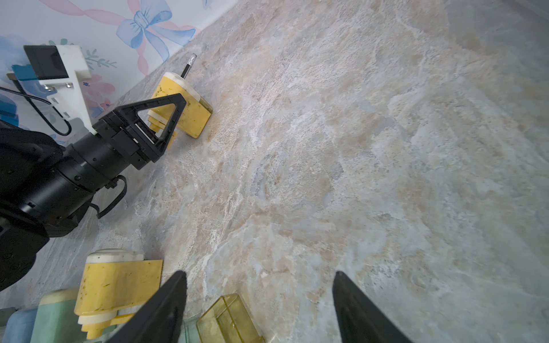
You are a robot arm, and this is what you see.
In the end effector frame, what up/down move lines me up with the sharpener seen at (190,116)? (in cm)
up: 2.4 cm
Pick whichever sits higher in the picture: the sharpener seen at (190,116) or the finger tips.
the sharpener seen at (190,116)
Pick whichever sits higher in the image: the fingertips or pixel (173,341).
the fingertips
